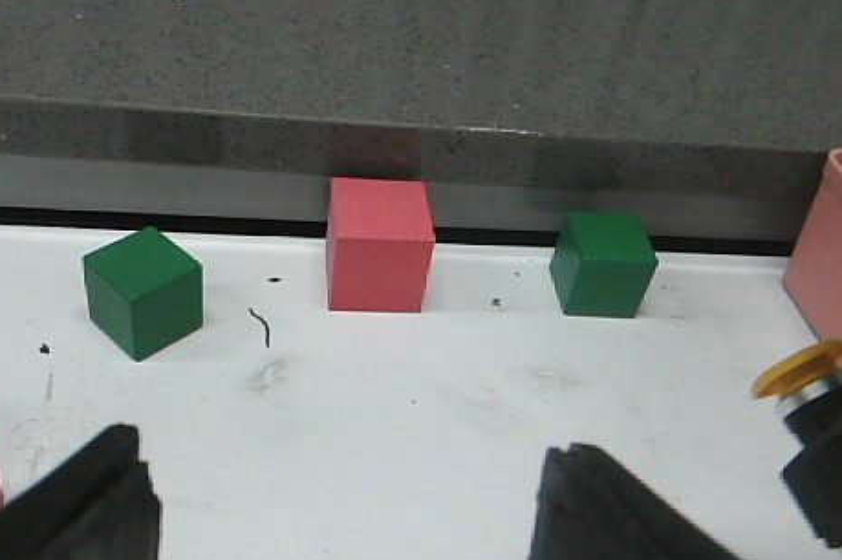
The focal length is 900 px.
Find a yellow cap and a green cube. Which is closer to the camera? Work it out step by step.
Yellow cap: at (815, 361), depth ≈ 32.4 cm
Green cube: at (145, 282), depth ≈ 49.4 cm
Comparison: 32.4 < 49.4
Answer: yellow cap
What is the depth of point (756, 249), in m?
0.65
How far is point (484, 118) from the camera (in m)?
0.57
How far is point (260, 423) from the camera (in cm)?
49.1
